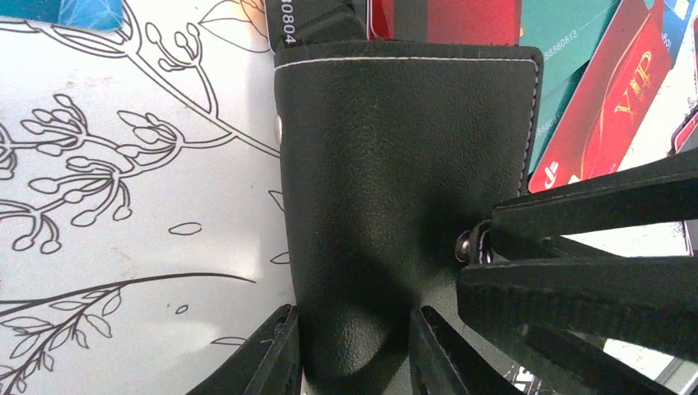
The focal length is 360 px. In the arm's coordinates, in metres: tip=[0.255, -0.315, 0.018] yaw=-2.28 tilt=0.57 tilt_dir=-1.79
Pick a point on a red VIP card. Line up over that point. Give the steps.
Red VIP card: at (476, 22)
Going straight down, the gripper lands at: (357, 325)
Gap right in the image: about 0.046 m
Gap up in the image: about 0.083 m
Image right, in the arm's axes = (cos(yaw), sin(yaw)) = (cos(-2.28), sin(-2.28)) = (-0.651, -0.759)
Image up, in the arm's axes = (-sin(yaw), cos(yaw)) = (0.759, -0.651)
Move = gap right * image right + gap up * image up = 0.046 * (-0.651, -0.759) + 0.083 * (0.759, -0.651) = (0.033, -0.089) m
Goal = tip + move = (0.255, -0.315) + (0.033, -0.089) = (0.288, -0.404) m
Length of the move = sqrt(0.033^2 + (-0.089)^2) = 0.095 m
Lined up already (within 0.02 m)? 0.095 >= 0.02, so no
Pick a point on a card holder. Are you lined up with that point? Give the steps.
Card holder: at (408, 115)
Going straight down, the gripper lands at: (357, 325)
Gap right in the image: about 0.007 m
Gap up in the image: about 0.055 m
Image right, in the arm's axes = (cos(yaw), sin(yaw)) = (cos(-2.28), sin(-2.28)) = (-0.651, -0.759)
Image up, in the arm's axes = (-sin(yaw), cos(yaw)) = (0.759, -0.651)
Move = gap right * image right + gap up * image up = 0.007 * (-0.651, -0.759) + 0.055 * (0.759, -0.651) = (0.037, -0.041) m
Goal = tip + move = (0.255, -0.315) + (0.037, -0.041) = (0.292, -0.356) m
Length of the move = sqrt(0.037^2 + (-0.041)^2) = 0.055 m
Lined up (within 0.02 m)? 0.055 >= 0.02, so no
